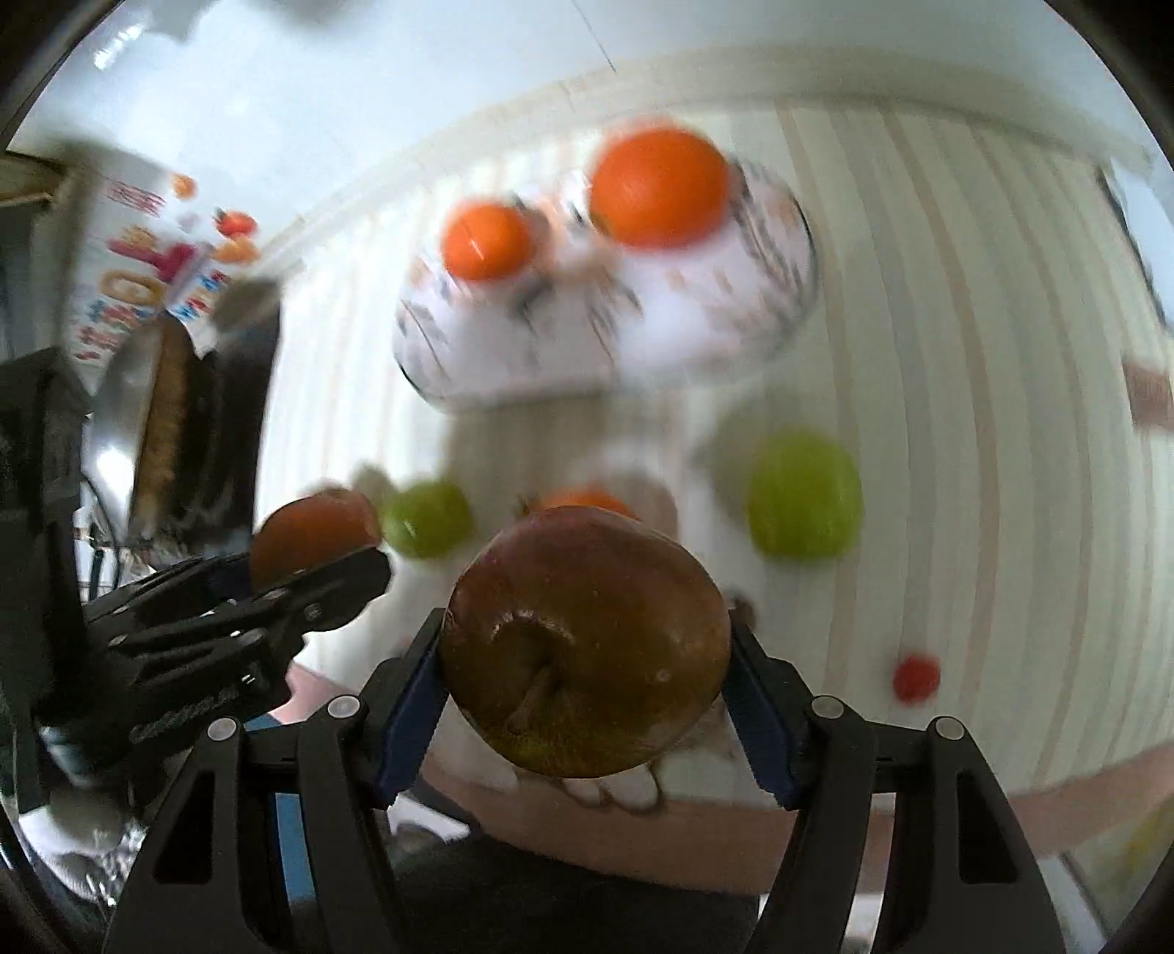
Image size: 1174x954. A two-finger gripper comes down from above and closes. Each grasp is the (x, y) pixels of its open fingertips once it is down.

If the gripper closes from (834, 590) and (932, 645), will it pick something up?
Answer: No

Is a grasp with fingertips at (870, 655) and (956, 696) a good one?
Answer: Yes

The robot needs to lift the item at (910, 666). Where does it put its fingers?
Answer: [[885, 670], [944, 688]]

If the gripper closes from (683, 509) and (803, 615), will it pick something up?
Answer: No

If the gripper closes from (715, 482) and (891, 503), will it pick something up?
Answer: Yes

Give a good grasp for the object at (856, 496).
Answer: [[745, 443], [858, 561]]

